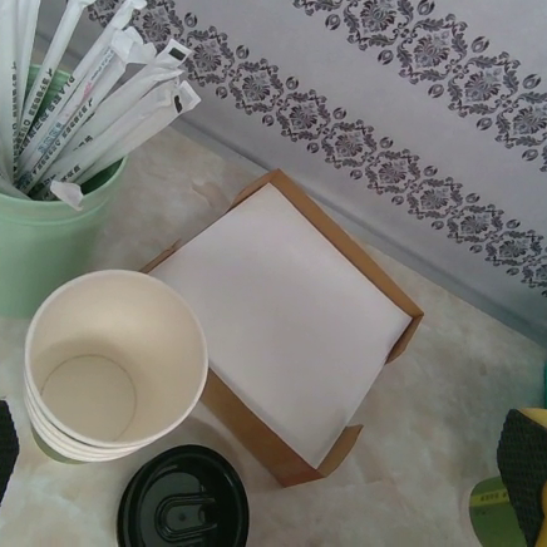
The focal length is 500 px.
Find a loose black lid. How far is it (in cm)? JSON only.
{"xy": [183, 501], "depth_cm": 34.4}
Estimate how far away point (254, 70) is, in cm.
51.1
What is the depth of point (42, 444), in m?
0.320
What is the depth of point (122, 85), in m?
0.295
